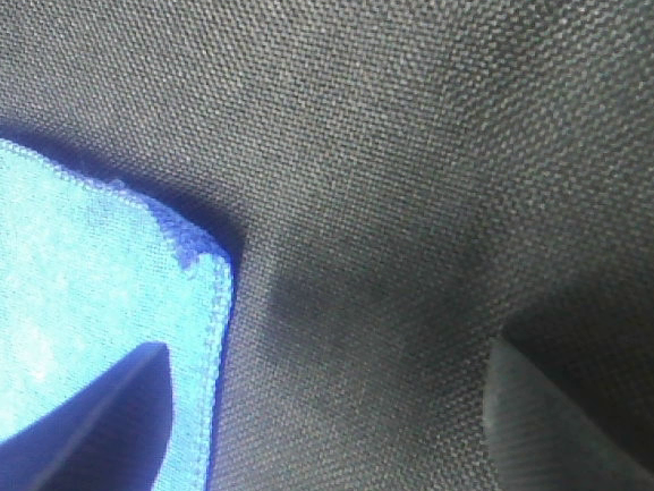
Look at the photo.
**Question:** Give me the depth of the surface at (238, 40).
**Answer:** About 14.2 cm

**Question:** Which of the surface at (302, 163) and the surface at (98, 86) is at the greater distance from the camera?
**Answer:** The surface at (98, 86)

**Question:** Tell me the distance from the viewpoint to the surface at (143, 162).
**Answer:** About 16.3 cm

**Question:** How far into the scene is the surface at (9, 254), counting from the camera?
**Answer:** About 19.4 cm

**Question:** How far from the surface at (9, 254) is the surface at (302, 163)?
**Answer:** About 11.7 cm

